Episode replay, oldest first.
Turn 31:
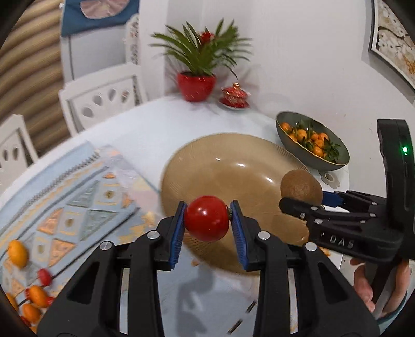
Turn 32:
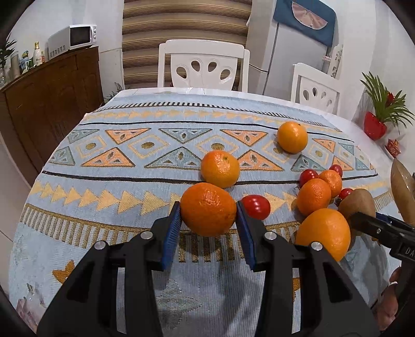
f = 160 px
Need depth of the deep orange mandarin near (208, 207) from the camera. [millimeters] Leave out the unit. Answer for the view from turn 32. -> 101
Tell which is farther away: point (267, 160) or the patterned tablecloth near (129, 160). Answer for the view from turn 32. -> point (267, 160)
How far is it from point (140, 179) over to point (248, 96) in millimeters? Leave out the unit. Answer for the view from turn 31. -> 482
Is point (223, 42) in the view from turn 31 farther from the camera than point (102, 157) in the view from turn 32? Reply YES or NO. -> YES
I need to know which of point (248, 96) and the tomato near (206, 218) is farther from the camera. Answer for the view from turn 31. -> point (248, 96)
